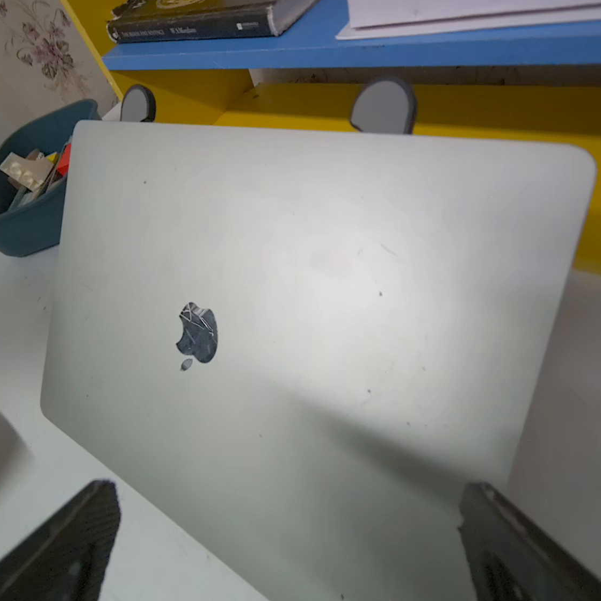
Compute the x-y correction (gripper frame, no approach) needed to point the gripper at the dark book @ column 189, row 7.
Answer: It's 82 mm left and 155 mm up in the gripper's frame.
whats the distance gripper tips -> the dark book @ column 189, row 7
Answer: Distance is 362 mm.
